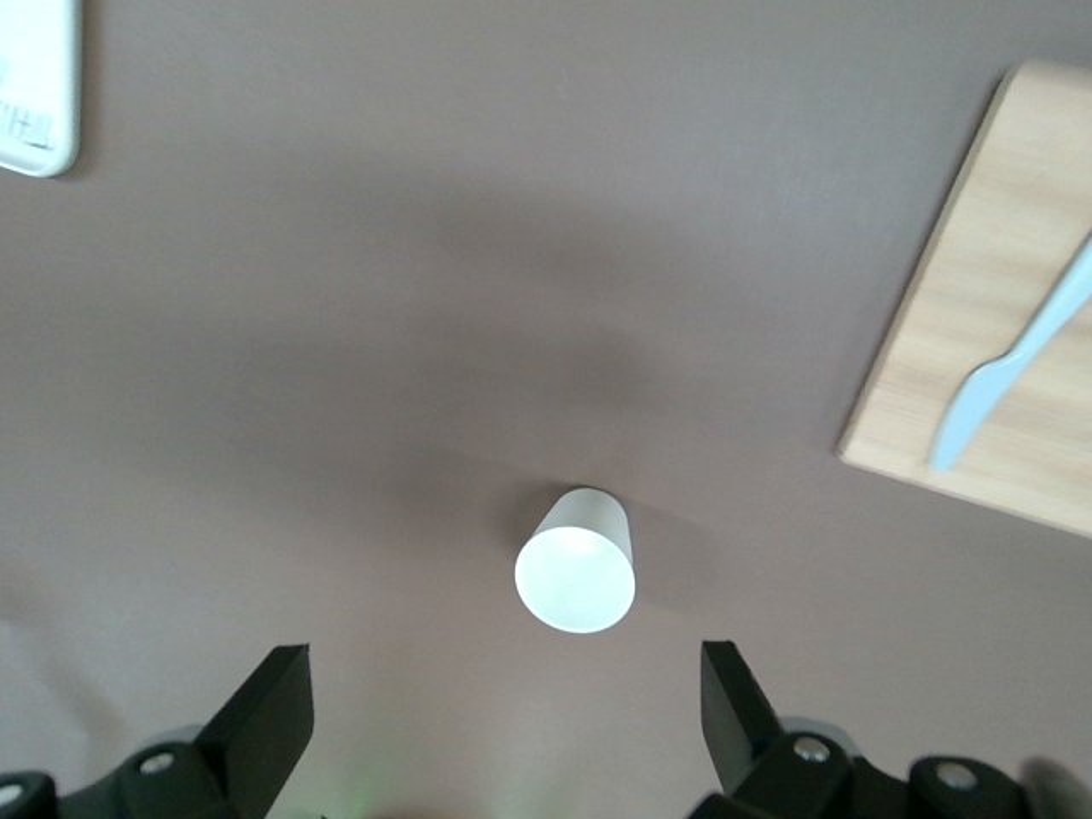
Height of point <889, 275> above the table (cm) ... 0.0
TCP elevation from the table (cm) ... 30.5
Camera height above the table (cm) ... 43.7
